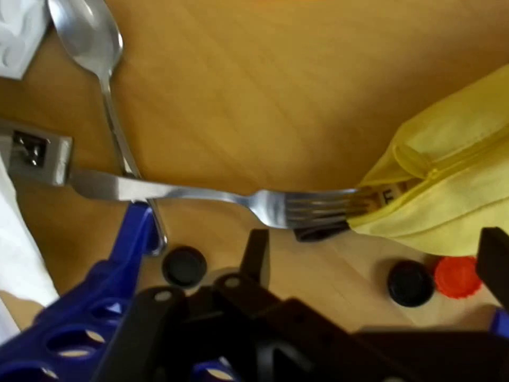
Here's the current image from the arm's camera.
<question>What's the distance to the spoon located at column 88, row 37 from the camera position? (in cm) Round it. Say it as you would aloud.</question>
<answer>Twenty-six centimetres</answer>
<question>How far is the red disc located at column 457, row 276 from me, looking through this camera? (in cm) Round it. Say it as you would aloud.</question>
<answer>Twenty-six centimetres</answer>
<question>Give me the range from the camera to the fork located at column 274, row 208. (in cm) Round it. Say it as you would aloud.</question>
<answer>Twenty-five centimetres</answer>
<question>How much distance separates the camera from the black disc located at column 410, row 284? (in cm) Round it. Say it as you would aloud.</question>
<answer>Twenty-six centimetres</answer>
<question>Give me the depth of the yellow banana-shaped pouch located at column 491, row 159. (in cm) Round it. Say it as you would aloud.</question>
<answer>Twenty-one centimetres</answer>
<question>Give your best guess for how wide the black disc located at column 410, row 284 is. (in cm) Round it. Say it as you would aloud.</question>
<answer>Three centimetres</answer>
